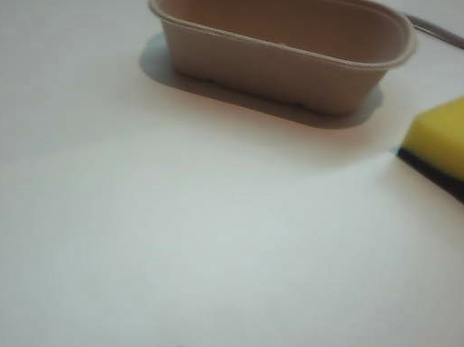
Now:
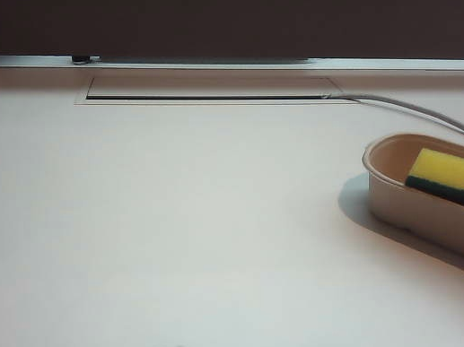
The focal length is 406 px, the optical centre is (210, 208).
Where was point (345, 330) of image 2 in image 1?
[141, 199]
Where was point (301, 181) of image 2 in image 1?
[96, 46]
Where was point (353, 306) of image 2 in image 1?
[151, 172]
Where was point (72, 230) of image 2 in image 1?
out of view
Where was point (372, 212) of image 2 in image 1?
[175, 68]
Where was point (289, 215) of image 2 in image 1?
[80, 87]
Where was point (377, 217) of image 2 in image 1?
[180, 73]
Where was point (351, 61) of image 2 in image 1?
out of view
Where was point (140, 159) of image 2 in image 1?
out of view
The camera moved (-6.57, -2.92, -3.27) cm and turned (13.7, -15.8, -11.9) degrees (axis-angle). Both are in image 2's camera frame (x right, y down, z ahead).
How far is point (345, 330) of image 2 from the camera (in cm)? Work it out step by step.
Same point in image 1: (141, 199)
Lens distortion: small
Corrected for the turn = (141, 199) rotated by (-13.7, 15.8, 11.9) degrees = (246, 294)
Disparity in x = 246 - 345 = -99 px
Pixels from centre = 246 - 210 = 36 px
Depth = (focal length * move right - pixels from centre * move ahead) / disparity = (406 * (-6.57) - 36 * (-3.27)) / (-99) = (-2667.42 - (-117.72)) / (-99) = -2549.7 / (-99) = 25.8 cm
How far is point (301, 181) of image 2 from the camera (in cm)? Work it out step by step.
Same point in image 1: (96, 46)
Lens distortion: small
Corrected for the turn = (96, 46) rotated by (-13.7, 15.8, 11.9) degrees = (237, 146)
Disparity in x = 237 - 301 = -64 px
Pixels from centre = 237 - 210 = 27 px
Depth = (focal length * move right - pixels from centre * move ahead) / disparity = (406 * (-6.57) - 27 * (-3.27)) / (-64) = (-2667.42 - (-88.29)) / (-64) = -2579.13 / (-64) = 40.3 cm
